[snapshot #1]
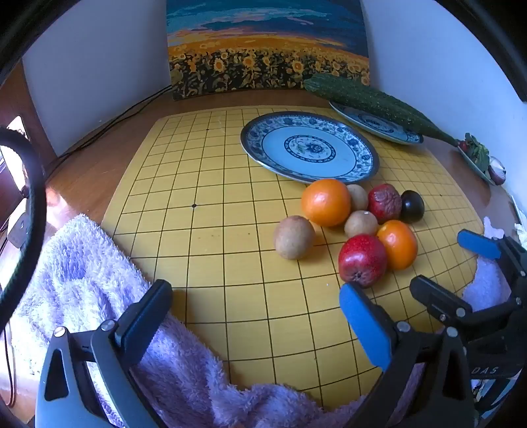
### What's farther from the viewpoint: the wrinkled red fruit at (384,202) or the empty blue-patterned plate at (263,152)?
the empty blue-patterned plate

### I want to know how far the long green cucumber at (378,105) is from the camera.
228 millimetres

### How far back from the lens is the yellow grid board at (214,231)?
141 millimetres

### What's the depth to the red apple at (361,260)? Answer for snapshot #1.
97 millimetres

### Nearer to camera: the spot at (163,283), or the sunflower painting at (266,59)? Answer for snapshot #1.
the spot at (163,283)

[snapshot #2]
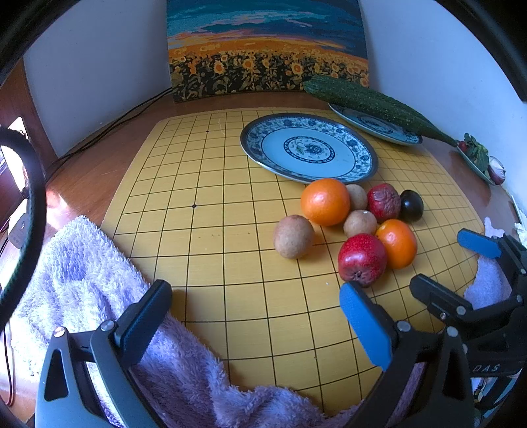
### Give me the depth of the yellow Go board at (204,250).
132 millimetres

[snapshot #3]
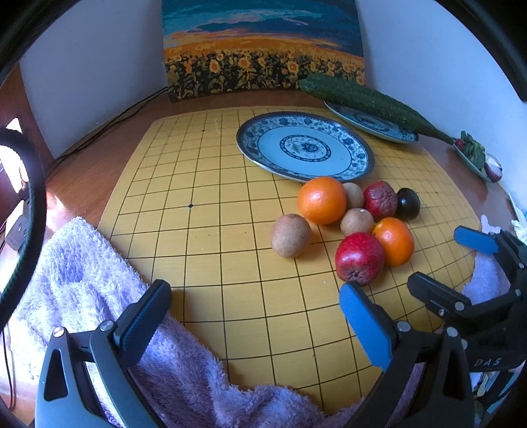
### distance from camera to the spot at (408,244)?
101 millimetres

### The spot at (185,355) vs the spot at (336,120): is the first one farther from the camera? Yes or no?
no

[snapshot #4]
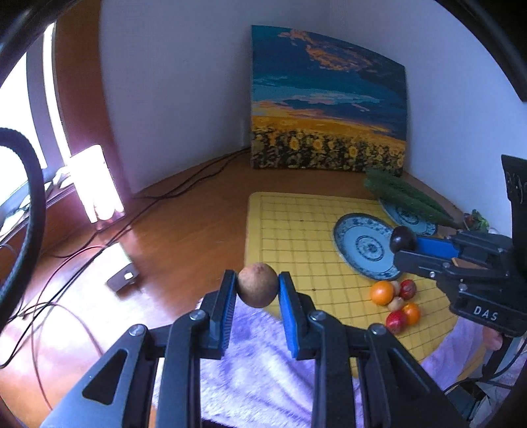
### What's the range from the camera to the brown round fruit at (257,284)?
106 millimetres

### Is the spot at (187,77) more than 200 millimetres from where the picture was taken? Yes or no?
yes

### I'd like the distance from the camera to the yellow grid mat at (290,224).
341 millimetres

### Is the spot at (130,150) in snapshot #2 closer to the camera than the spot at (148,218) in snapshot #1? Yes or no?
no

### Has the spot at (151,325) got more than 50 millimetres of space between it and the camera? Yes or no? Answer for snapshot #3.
yes

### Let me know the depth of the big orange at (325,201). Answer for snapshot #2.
124 millimetres

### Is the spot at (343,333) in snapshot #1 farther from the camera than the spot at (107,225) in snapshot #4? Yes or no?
no

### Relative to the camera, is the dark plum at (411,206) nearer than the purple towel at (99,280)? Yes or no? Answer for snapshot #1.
no

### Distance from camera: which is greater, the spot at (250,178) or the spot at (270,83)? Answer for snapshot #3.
the spot at (270,83)

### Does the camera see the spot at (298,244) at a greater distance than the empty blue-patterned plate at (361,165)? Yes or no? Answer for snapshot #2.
no

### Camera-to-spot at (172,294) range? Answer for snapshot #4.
242 millimetres

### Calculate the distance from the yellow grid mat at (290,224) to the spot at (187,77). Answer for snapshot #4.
377 millimetres

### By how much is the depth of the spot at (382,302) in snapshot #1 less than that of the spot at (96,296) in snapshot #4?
115 millimetres

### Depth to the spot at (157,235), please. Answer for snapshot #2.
140 millimetres

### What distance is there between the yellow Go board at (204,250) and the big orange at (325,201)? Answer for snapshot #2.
86 millimetres

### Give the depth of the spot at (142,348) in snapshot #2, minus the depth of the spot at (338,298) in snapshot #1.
-46 millimetres

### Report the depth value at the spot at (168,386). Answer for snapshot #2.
70 millimetres

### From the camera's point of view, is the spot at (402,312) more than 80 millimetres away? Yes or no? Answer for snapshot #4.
yes

